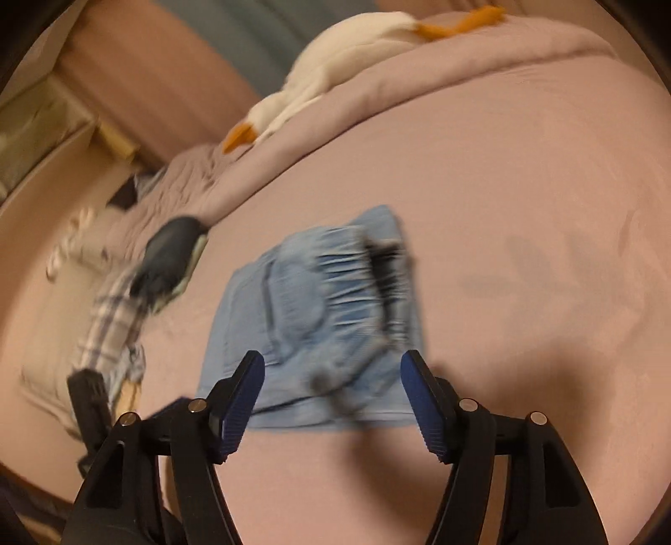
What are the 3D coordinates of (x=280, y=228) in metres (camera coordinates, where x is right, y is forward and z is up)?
(-0.080, 0.378, 0.088)

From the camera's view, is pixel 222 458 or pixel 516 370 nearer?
pixel 222 458

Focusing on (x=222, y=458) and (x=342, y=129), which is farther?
(x=342, y=129)

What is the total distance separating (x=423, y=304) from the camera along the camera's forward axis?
172mm

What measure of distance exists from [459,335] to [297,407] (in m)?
0.119

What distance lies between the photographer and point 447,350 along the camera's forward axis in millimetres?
145

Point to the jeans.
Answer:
(319, 302)

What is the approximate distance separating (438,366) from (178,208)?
1072mm

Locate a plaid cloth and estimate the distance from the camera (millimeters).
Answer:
(113, 319), 574 millimeters

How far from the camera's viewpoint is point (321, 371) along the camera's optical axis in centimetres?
15.3

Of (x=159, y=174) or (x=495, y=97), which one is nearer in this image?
(x=495, y=97)

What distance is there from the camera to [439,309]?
0.535 feet

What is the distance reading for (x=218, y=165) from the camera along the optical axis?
3.104 feet

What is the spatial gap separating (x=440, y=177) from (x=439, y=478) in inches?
10.00

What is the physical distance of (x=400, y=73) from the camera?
352mm

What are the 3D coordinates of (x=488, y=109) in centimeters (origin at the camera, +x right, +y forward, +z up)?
(20.7, 24.0, 23.8)

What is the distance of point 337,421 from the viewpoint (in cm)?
15.7

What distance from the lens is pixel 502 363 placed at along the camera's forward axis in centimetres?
11.9

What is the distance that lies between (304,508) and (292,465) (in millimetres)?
37
